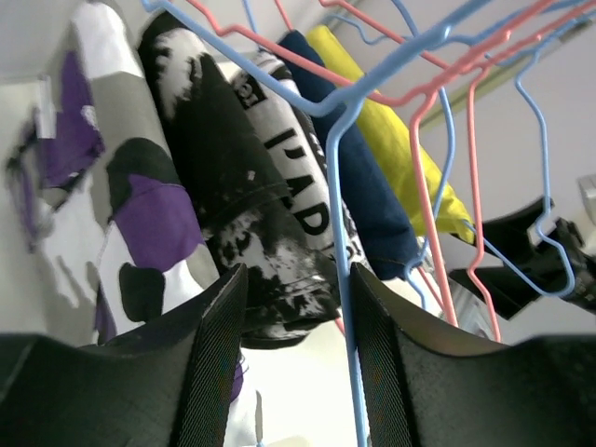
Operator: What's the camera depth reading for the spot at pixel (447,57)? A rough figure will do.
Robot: 72 cm, roughly.
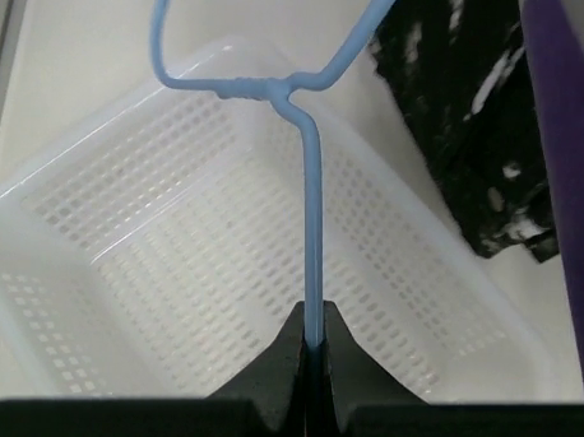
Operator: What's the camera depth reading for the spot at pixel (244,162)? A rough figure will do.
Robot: 46 cm, roughly.
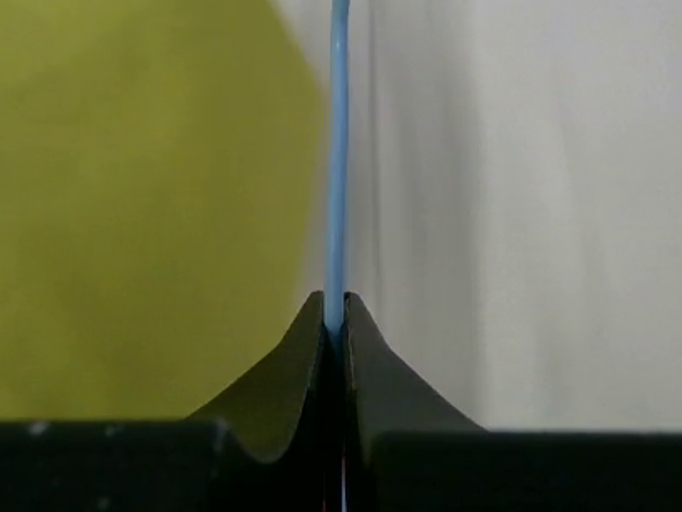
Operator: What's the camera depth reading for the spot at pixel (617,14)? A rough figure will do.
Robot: 33 cm, roughly.
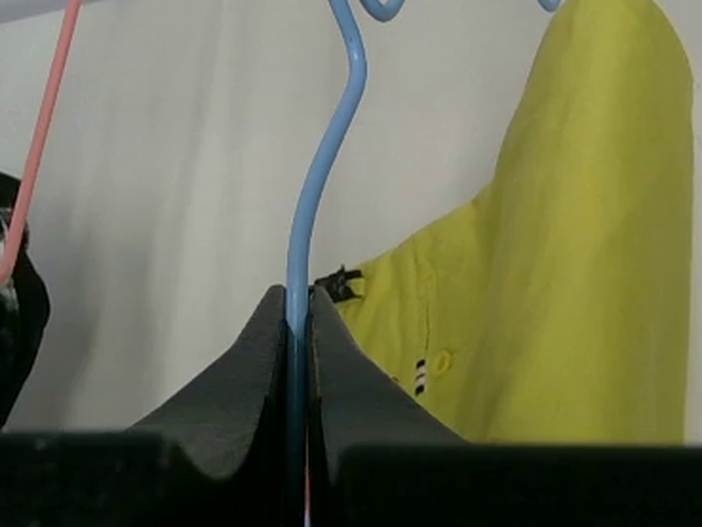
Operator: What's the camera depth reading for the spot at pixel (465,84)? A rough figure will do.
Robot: 56 cm, roughly.
